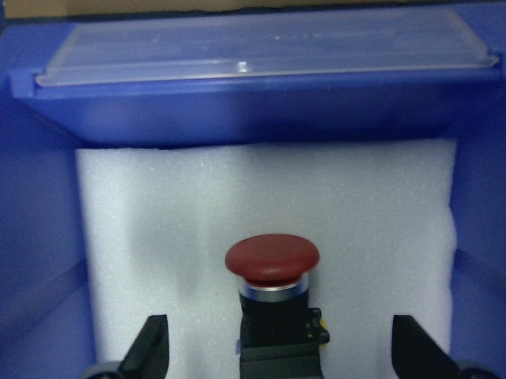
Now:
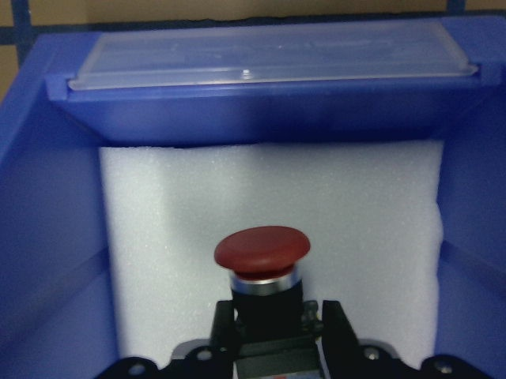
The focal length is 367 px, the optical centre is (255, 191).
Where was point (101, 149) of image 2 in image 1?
[77, 151]
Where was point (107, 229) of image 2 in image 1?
[86, 239]
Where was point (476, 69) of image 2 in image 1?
[497, 59]
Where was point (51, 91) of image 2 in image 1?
[16, 87]
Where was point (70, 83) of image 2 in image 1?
[38, 78]
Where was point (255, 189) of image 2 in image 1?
[249, 193]
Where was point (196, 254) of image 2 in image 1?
[184, 266]
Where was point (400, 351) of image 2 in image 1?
hidden
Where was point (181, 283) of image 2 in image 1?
[168, 298]
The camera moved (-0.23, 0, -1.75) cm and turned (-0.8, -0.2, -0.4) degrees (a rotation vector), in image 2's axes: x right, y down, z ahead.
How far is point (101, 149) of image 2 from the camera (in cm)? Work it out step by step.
Same point in image 1: (77, 151)
Lens distortion: small
Corrected for the turn = (77, 151) rotated by (0.8, 0.2, 0.4) degrees = (79, 145)
Disparity in x = 79 - 101 = -22 px
Pixels from centre = 79 - 255 = -176 px
Depth = (focal length · move right - pixels from centre · move ahead) / disparity = (367 · (-0.23) - (-176) · (-1.75)) / (-22) = (-84.41 - 308) / (-22) = -392.41 / (-22) = 17.8 cm
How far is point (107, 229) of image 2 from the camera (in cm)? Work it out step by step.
Same point in image 1: (86, 239)
Lens distortion: small
Corrected for the turn = (86, 239) rotated by (0.8, 0.2, 0.4) degrees = (88, 233)
Disparity in x = 88 - 107 = -19 px
Pixels from centre = 88 - 255 = -167 px
Depth = (focal length · move right - pixels from centre · move ahead) / disparity = (367 · (-0.23) - (-167) · (-1.75)) / (-19) = (-84.41 - 292.25) / (-19) = -376.66 / (-19) = 19.8 cm
